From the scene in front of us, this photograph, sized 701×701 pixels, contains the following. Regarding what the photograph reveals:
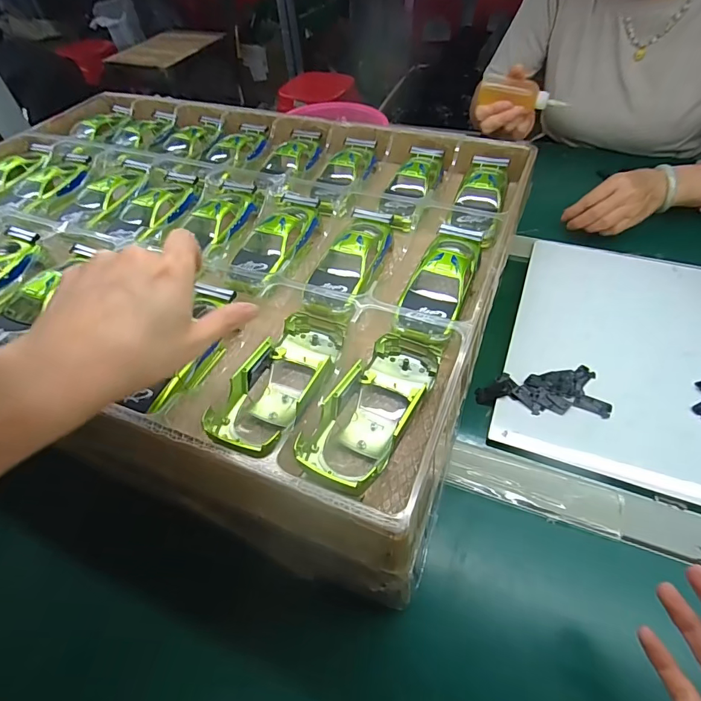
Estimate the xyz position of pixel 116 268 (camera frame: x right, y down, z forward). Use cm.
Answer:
(-11.9, -4.1, 21.6)

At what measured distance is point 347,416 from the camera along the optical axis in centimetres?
30.7

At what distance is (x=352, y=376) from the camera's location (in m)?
0.299

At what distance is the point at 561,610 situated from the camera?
325mm

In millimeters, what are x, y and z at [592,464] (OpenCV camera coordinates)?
(227, 107, 399)

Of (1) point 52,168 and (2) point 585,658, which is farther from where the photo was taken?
(1) point 52,168

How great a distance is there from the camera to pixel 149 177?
1.684 ft

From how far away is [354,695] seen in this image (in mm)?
331

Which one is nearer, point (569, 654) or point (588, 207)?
point (569, 654)

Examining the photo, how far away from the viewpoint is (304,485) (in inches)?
9.19

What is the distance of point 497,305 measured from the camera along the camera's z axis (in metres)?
0.528

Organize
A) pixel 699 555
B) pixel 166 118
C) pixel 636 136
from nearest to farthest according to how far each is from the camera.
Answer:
1. pixel 699 555
2. pixel 166 118
3. pixel 636 136

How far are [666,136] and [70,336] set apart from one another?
0.863 m

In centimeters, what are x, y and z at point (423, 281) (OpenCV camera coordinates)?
(7.0, -6.6, 40.9)

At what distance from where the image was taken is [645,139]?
69.7 centimetres

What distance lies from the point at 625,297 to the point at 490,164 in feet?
0.746

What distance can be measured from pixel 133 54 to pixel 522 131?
2.368 meters

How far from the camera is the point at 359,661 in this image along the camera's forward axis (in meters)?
0.342

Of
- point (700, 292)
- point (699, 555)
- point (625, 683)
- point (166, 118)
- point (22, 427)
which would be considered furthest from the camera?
point (166, 118)

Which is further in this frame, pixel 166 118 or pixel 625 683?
pixel 166 118

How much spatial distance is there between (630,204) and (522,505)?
418mm

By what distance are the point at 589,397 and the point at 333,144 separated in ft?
1.388

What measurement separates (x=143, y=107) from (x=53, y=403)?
64.6 centimetres
